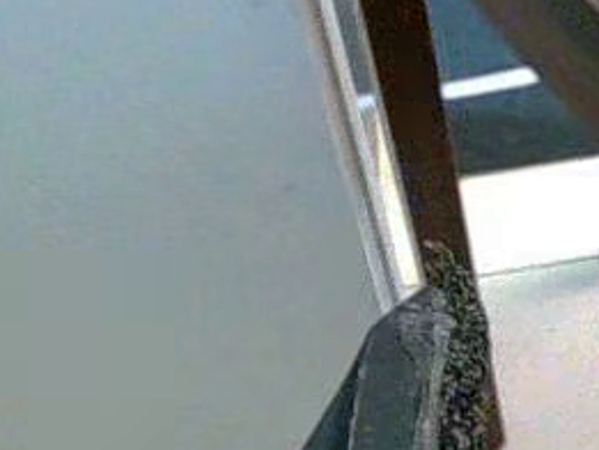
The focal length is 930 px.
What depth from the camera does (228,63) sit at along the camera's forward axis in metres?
0.558

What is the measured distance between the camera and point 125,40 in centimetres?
54.7

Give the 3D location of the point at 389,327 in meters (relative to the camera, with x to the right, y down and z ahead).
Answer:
(0.009, 0.010, 0.094)

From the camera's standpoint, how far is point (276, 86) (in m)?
0.572

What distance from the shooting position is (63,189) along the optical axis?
624mm

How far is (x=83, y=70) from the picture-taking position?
0.561 m

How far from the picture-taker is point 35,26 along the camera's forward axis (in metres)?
0.540

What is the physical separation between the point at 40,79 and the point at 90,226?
118 mm

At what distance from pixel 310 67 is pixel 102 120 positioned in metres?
0.128

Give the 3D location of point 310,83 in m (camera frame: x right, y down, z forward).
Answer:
(0.007, -0.087, 0.575)

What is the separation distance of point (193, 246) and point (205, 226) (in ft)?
0.070

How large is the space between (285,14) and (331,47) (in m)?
0.072

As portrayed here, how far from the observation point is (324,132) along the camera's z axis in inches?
23.59

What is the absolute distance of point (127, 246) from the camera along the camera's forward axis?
66.1 cm

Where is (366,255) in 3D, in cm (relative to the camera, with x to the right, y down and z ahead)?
(4.8, 2.2, 67.7)

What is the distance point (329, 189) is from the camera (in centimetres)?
63.5
